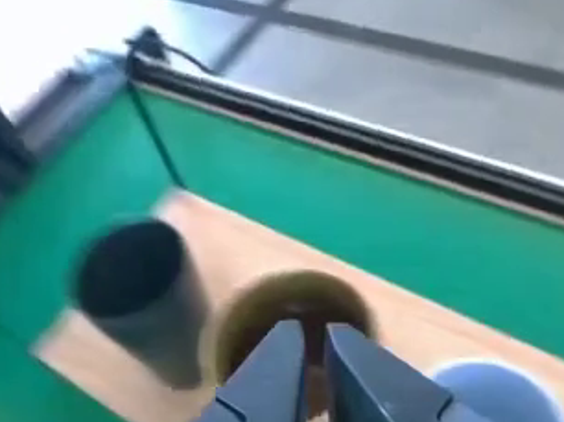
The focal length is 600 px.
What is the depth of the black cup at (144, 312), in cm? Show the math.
Actual size ≈ 7.2 cm
Edges: (120, 343), (189, 256)
Size in pixels = √((189 - 120)² + (343 - 256)²) = 111 px
Depth = focal length · actual size / size in pixels = 600 · 7.2 / 111 = 38.9 cm
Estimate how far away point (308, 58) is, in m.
2.07
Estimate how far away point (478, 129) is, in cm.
175.7
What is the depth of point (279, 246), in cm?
52.1
